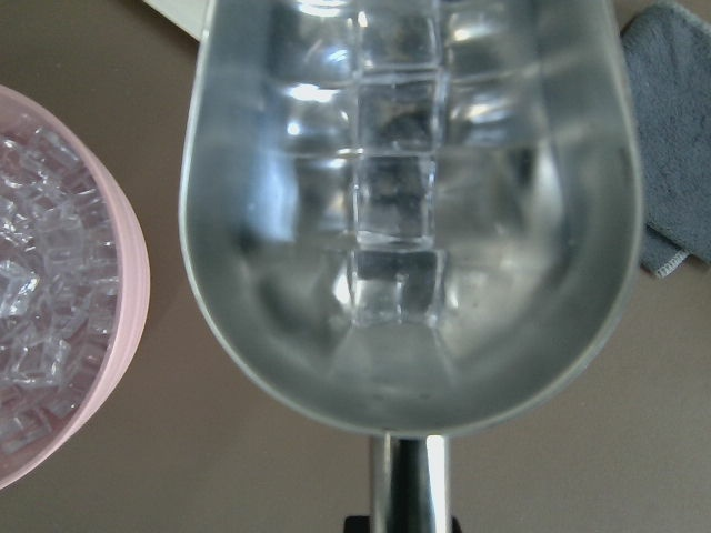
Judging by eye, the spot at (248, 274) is seventeen centimetres from the camera.
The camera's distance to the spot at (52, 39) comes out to thirty-five centimetres.
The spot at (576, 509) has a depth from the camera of thirty-one centimetres.
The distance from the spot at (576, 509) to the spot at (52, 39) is forty-five centimetres.
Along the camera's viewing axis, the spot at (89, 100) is thirty-four centimetres out.
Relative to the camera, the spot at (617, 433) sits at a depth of thirty-one centimetres.
